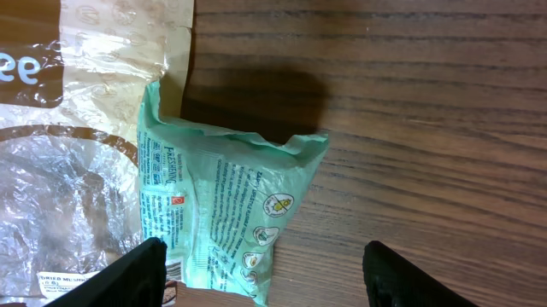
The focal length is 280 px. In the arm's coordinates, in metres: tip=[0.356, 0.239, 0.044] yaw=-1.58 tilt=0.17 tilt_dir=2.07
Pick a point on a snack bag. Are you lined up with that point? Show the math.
Snack bag: pixel (86, 48)
Spot straight below the gripper: (276, 223)
Gap right in the image ≈ -0.075 m
Gap up in the image ≈ 0.061 m
Image right, in the arm's axes = (cos(yaw), sin(yaw)) = (cos(-1.58), sin(-1.58)) = (-0.009, -1.000)
Image up, in the arm's axes = (-sin(yaw), cos(yaw)) = (1.000, -0.009)
Move = gap right · image right + gap up · image up = -0.075 · (-0.009, -1.000) + 0.061 · (1.000, -0.009) = (0.062, 0.074) m
New position = tip + move = (0.356, 0.239) + (0.062, 0.074) = (0.418, 0.313) m
Length of the move = √(0.062² + 0.074²) = 0.097 m
Lined up (within 0.02 m)? 0.097 ≥ 0.02, so no
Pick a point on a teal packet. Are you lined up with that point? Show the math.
Teal packet: pixel (225, 180)
Spot straight below the gripper: (276, 223)
Gap right in the image ≈ -0.019 m
Gap up in the image ≈ 0.018 m
Image right, in the arm's axes = (cos(yaw), sin(yaw)) = (cos(-1.58), sin(-1.58)) = (-0.009, -1.000)
Image up, in the arm's axes = (-sin(yaw), cos(yaw)) = (1.000, -0.009)
Move = gap right · image right + gap up · image up = -0.019 · (-0.009, -1.000) + 0.018 · (1.000, -0.009) = (0.018, 0.019) m
New position = tip + move = (0.356, 0.239) + (0.018, 0.019) = (0.374, 0.258) m
Length of the move = √(0.018² + 0.019²) = 0.026 m
Lined up (within 0.02 m)? 0.026 ≥ 0.02, so no
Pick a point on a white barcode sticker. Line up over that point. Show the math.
White barcode sticker: pixel (57, 282)
Spot straight below the gripper: (276, 223)
Gap right in the image ≈ -0.129 m
Gap up in the image ≈ -0.069 m
Image right, in the arm's axes = (cos(yaw), sin(yaw)) = (cos(-1.58), sin(-1.58)) = (-0.009, -1.000)
Image up, in the arm's axes = (-sin(yaw), cos(yaw)) = (1.000, -0.009)
Move = gap right · image right + gap up · image up = -0.129 · (-0.009, -1.000) + (-0.069) · (1.000, -0.009) = (-0.068, 0.130) m
New position = tip + move = (0.356, 0.239) + (-0.068, 0.130) = (0.288, 0.369) m
Length of the move = √((-0.068)² + 0.130²) = 0.147 m
Lined up before the move (within 0.02 m)? 0.147 ≥ 0.02, so no
